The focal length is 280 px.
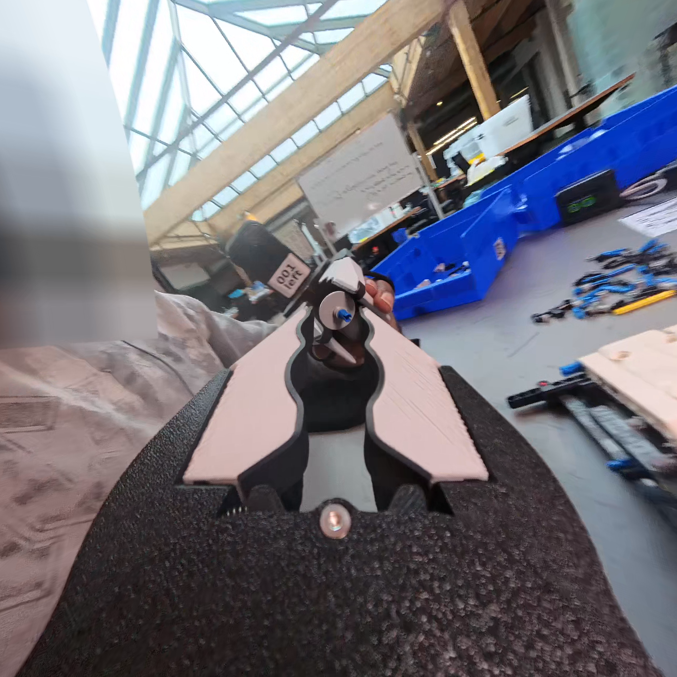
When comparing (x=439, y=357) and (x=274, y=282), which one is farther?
(x=439, y=357)

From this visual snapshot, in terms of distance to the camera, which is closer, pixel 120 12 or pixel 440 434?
pixel 440 434

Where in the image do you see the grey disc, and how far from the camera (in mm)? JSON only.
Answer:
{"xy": [336, 311], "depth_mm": 168}

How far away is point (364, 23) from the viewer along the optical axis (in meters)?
4.070

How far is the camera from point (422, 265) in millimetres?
679

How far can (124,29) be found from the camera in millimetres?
3903

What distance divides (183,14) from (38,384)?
694.0 cm

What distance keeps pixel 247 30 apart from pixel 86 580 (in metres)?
7.015

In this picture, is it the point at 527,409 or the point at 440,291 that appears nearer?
the point at 527,409

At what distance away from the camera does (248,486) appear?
2.48 inches

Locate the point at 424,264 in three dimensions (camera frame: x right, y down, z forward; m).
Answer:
(0.208, -0.177, 0.685)

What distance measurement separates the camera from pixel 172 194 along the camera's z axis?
4.972 metres

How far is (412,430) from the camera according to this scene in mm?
73

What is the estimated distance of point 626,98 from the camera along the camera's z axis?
4.121 metres

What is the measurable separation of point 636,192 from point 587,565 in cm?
63.7

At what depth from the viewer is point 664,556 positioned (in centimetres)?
12.1

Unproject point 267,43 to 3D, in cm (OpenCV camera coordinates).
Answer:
(-117.2, -487.0, 468.4)

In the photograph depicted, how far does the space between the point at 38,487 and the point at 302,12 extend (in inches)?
270.83
